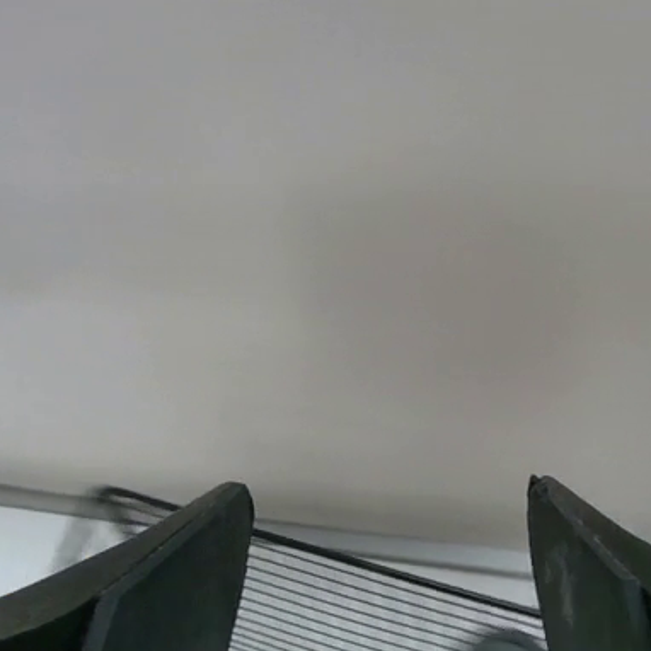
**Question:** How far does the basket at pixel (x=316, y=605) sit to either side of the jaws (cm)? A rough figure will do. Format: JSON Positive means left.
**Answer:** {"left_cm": 7}

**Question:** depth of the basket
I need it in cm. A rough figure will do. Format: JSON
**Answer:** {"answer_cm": 51}

